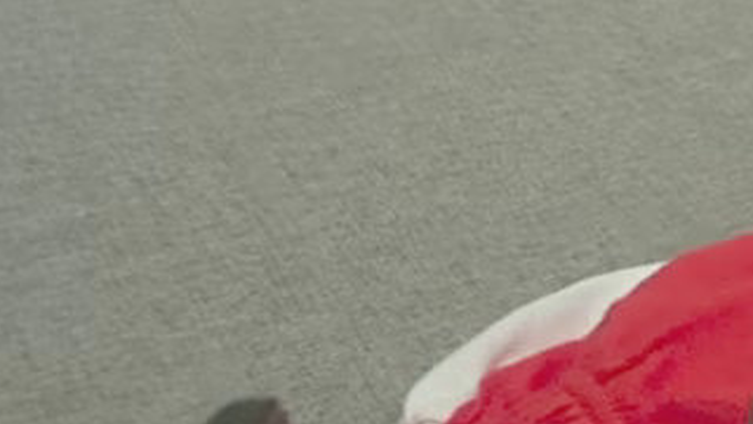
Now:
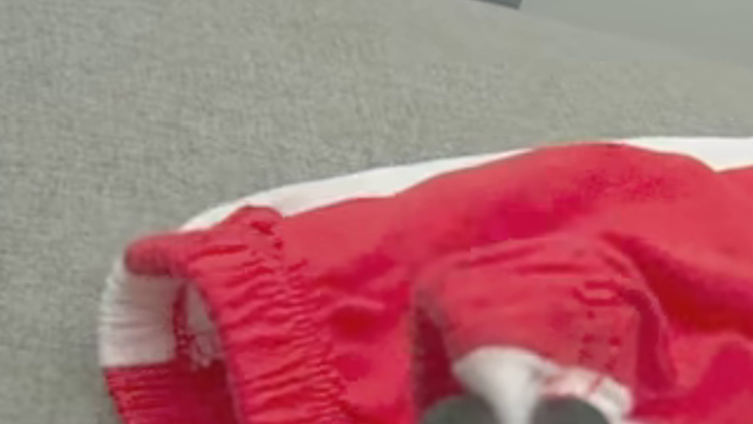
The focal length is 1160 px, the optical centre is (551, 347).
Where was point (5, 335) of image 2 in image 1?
out of view
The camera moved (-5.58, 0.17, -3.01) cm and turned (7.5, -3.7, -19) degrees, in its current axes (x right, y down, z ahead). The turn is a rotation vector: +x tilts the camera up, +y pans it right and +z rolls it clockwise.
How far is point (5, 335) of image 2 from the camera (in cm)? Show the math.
In image 1: out of view, so can't triangulate
Depth by eye ≈ 21.0 cm
